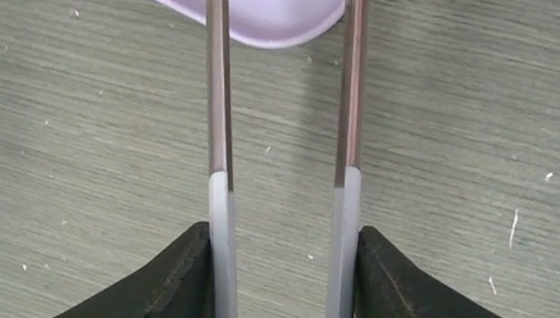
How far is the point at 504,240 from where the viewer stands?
223mm

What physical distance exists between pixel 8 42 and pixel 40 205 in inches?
3.06

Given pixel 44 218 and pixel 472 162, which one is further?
pixel 44 218

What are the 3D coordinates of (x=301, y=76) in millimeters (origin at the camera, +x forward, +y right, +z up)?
(227, 9, 34)

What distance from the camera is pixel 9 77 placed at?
25.9 centimetres

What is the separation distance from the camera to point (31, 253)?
28.0 cm

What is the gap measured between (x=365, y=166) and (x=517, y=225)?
0.213 feet

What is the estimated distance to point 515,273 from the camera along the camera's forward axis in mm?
224

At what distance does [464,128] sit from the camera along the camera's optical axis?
0.710 feet

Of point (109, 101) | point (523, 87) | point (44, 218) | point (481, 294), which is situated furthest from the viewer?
point (44, 218)

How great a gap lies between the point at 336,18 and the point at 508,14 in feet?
0.21

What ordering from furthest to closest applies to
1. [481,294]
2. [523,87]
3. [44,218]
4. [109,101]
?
[44,218], [109,101], [481,294], [523,87]

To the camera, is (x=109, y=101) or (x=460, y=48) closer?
(x=460, y=48)

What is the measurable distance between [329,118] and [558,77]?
0.288 feet

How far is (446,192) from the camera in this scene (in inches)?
8.81

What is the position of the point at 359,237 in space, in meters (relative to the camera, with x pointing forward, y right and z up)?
(0.130, 0.019, -0.019)

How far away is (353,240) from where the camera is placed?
0.447 feet

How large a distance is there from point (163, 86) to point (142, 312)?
169 millimetres

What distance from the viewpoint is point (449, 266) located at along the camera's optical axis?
0.756 ft

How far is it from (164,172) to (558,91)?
0.545 ft

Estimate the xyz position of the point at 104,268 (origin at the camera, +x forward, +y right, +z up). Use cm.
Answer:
(27.2, -8.5, -5.4)

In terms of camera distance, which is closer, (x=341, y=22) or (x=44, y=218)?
(x=341, y=22)

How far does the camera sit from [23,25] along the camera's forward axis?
251 millimetres
